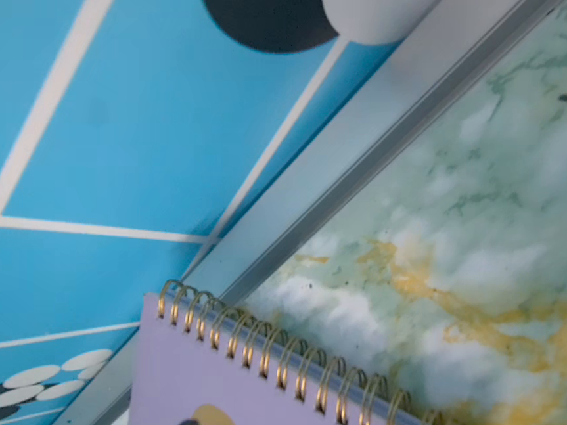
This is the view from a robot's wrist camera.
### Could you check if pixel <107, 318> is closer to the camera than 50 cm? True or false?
True

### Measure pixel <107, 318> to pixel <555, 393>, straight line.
I get 22.9 cm.

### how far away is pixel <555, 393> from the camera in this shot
Depth: 9.7 cm.

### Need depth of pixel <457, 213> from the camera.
The depth is 11.5 cm.

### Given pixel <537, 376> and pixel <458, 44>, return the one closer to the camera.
Pixel <537, 376> is closer to the camera.

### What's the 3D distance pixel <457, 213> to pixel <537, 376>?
They're about 4.3 cm apart.

